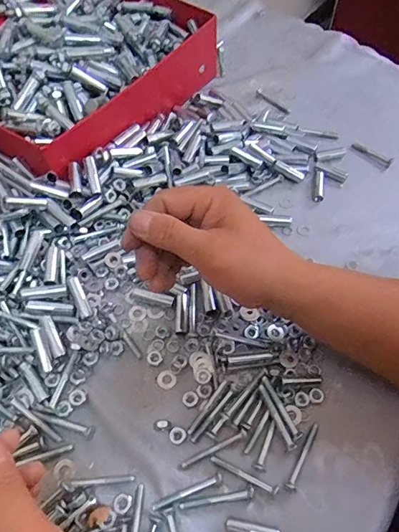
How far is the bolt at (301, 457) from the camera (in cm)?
32.9
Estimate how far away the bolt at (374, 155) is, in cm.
51.3
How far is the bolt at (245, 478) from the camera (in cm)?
32.0
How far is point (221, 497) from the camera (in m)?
0.309
